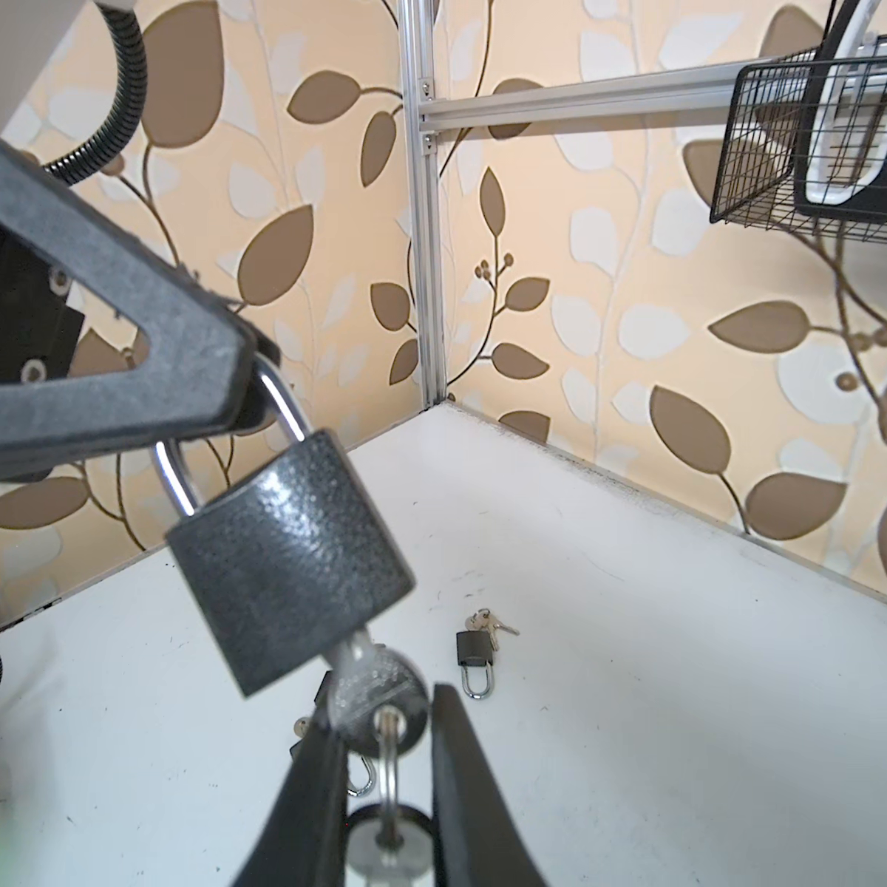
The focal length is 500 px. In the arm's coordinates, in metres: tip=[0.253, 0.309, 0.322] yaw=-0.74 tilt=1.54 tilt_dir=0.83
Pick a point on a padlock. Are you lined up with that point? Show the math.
Padlock: pixel (287, 556)
Spot straight below the gripper: (385, 715)
Offset right in the image: about -0.011 m
Offset up in the image: about -0.002 m
Image right, in the arm's axes = (cos(yaw), sin(yaw)) = (cos(-0.74), sin(-0.74)) = (0.738, -0.674)
Image up, in the arm's axes = (-sin(yaw), cos(yaw)) = (0.674, 0.738)
Move = offset right * image right + offset up * image up = -0.011 * (0.738, -0.674) + (-0.002) * (0.674, 0.738) = (-0.009, 0.006) m
New position = tip + move = (0.253, 0.309) + (-0.009, 0.006) = (0.244, 0.315) m
Length of the move = sqrt((-0.009)^2 + 0.006^2) = 0.011 m
Lined up (within 0.02 m)? 0.011 < 0.02, so yes
